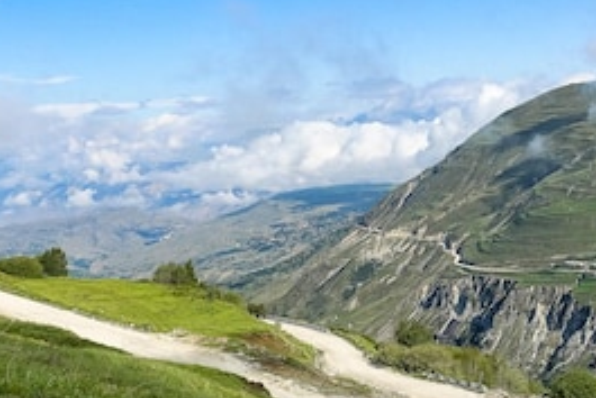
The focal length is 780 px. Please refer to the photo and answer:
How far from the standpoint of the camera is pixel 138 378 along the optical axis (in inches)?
1807

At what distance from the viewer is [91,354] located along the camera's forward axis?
51230 millimetres

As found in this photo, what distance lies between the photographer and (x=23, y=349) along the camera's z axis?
39.5 meters

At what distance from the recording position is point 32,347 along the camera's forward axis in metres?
44.4

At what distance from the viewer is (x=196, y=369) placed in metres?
64.4

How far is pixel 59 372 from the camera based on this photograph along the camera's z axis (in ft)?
66.2

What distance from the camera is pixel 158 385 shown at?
43.3 m

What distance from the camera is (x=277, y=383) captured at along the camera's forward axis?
7915 cm
